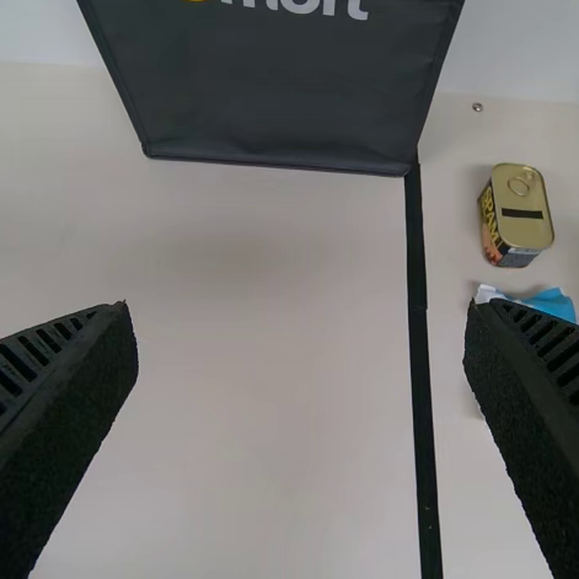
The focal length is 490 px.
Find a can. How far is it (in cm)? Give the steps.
Pixel: (513, 200)
Endpoints: (511, 164), (520, 267)
Size in the image = √((520 − 511)² + (267 − 164)²) = 103 px
True size ≈ 10.9 cm
Depth = focal length × true size / size in the image = 490 × 10.9 / 103 = 51.9 cm
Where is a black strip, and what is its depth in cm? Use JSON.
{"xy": [414, 229], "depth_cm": 51.0}
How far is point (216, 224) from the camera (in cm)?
49.6
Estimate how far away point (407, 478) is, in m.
0.407
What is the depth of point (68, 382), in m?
0.084
